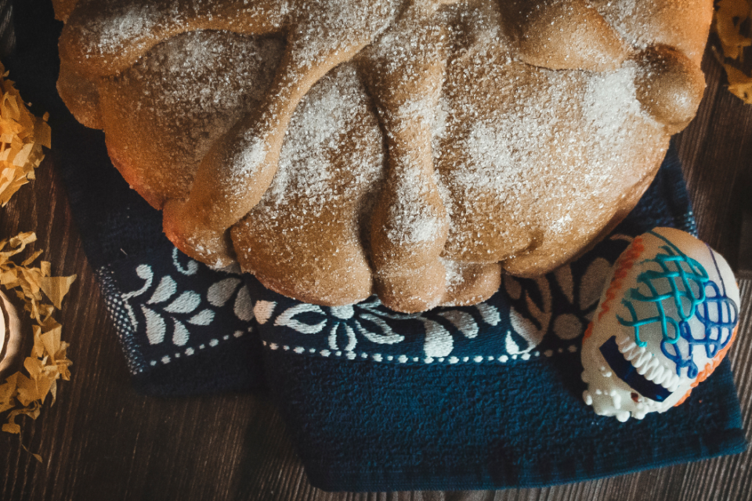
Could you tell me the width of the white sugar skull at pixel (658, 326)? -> Probably around 4.3 cm.
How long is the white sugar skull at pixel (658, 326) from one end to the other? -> Approximately 6.3 cm.
